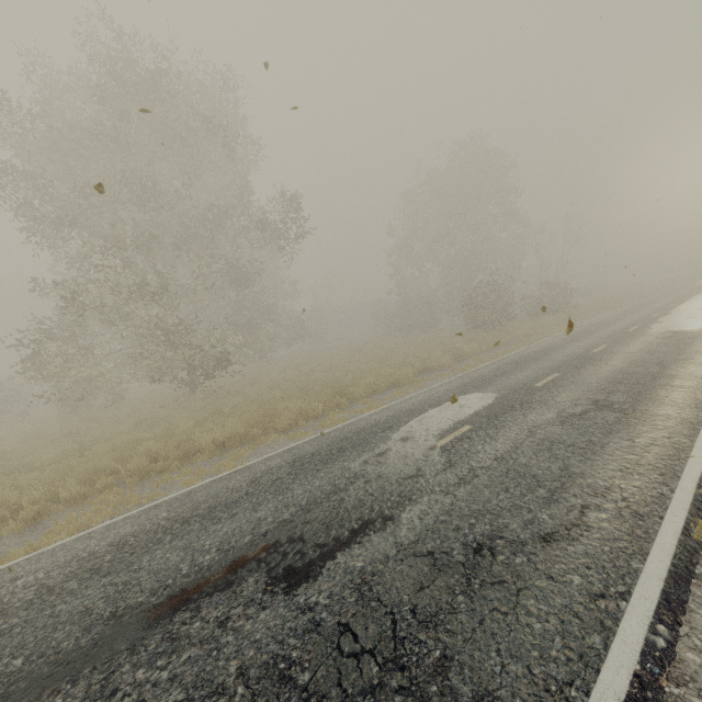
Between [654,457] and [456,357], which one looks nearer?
[654,457]

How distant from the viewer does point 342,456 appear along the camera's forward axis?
295 inches

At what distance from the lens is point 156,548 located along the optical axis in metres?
5.25

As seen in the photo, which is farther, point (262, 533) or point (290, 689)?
point (262, 533)

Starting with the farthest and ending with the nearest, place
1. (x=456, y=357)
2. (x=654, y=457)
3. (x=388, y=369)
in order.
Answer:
(x=456, y=357) → (x=388, y=369) → (x=654, y=457)

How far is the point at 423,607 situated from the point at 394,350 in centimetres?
2130

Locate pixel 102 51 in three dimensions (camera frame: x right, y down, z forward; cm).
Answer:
(-1061, -1281, 1499)

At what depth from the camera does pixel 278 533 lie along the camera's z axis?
5.04 meters

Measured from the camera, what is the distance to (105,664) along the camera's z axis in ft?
11.1

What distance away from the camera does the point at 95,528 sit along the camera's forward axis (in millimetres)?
6484

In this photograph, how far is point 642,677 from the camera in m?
2.63

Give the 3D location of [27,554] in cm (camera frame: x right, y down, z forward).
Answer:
(-563, 355, 612)

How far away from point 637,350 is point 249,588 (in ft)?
46.4

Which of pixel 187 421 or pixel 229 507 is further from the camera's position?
pixel 187 421

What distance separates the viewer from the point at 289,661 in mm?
3105

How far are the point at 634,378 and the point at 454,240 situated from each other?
24922 millimetres

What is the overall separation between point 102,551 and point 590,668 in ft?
21.1

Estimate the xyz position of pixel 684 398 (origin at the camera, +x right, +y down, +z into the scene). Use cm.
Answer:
(718, 103, 754)

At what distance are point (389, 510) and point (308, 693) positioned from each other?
2.53 meters

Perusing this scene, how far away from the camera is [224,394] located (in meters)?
18.7

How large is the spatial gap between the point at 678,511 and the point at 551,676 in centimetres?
293

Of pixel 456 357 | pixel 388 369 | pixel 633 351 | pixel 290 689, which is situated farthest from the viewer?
pixel 456 357
